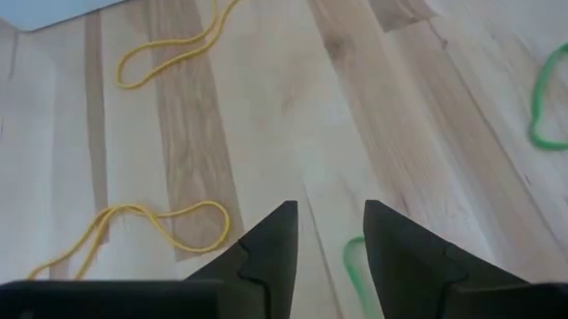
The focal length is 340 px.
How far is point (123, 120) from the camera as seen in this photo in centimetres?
26.0

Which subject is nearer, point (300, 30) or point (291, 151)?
point (291, 151)

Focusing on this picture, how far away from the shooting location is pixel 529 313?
3.9cm

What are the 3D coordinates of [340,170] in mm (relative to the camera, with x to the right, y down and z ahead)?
(36, 7, 211)

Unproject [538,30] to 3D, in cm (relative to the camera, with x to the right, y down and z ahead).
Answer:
(17.3, -8.8, 21.7)

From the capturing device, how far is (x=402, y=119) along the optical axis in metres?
0.215

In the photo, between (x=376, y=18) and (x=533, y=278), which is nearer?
(x=533, y=278)

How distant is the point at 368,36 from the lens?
0.243 meters

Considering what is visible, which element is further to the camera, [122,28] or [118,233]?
[122,28]

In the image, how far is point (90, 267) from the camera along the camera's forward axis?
0.730 feet

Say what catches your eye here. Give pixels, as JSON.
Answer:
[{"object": "green band", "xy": [353, 276]}]

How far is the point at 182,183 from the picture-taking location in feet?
0.757

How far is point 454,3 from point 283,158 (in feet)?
0.559

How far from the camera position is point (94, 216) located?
0.235 metres

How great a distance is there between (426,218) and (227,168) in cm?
12.9

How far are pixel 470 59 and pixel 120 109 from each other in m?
0.258

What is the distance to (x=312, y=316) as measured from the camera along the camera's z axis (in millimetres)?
185

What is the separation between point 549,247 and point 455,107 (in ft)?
0.311
